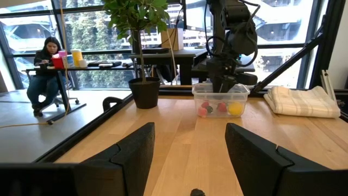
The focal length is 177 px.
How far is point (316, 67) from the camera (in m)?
0.64
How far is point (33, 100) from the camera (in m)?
2.25
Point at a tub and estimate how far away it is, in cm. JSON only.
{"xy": [221, 101], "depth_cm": 52.6}
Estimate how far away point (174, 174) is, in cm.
33.1
